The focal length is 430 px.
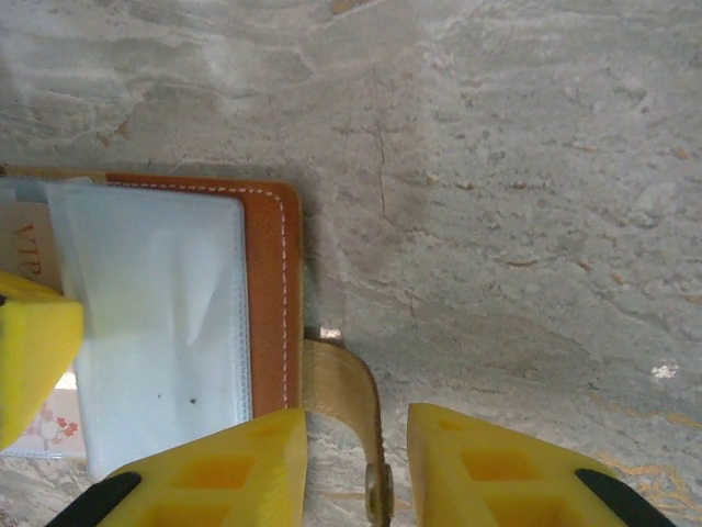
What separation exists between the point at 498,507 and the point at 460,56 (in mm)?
81

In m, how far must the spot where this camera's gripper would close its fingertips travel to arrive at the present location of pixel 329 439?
0.031

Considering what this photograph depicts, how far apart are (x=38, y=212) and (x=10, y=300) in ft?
0.132

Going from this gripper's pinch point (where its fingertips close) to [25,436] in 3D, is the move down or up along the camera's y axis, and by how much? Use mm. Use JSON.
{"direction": "down", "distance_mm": 24}

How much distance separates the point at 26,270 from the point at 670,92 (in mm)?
168

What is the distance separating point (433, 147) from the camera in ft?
0.305

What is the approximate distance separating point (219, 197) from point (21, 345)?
5.5 cm

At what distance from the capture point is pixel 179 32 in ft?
0.341

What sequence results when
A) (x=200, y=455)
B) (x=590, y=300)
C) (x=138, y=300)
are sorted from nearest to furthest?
(x=200, y=455), (x=590, y=300), (x=138, y=300)

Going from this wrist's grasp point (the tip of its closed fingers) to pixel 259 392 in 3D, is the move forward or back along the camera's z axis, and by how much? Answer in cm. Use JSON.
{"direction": "forward", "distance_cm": 2.2}

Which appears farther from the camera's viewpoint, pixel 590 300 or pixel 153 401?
pixel 153 401

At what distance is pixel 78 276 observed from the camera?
0.397 feet

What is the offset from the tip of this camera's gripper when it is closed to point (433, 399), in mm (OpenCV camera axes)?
(20, -1, 15)

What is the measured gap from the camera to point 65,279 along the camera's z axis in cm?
12.3

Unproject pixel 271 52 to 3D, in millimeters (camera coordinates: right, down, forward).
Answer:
(-19, -49, 98)

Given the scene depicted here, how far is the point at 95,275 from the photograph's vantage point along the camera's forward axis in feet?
0.391

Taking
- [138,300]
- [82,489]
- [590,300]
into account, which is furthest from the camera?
[82,489]

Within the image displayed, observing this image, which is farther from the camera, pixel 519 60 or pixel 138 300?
pixel 138 300

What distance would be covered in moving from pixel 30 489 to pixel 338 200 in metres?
0.180

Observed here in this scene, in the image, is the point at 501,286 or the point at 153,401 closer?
the point at 501,286

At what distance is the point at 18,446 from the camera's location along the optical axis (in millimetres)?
150

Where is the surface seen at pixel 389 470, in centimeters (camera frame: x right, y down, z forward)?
(1.0, 5.5, 11.4)

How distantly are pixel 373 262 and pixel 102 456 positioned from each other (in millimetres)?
108

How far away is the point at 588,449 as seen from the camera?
0.100 meters

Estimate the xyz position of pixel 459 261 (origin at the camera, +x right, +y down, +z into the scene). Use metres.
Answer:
(0.024, 0.000, 0.098)

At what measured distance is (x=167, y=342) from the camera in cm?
11.7

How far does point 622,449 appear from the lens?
0.097 metres
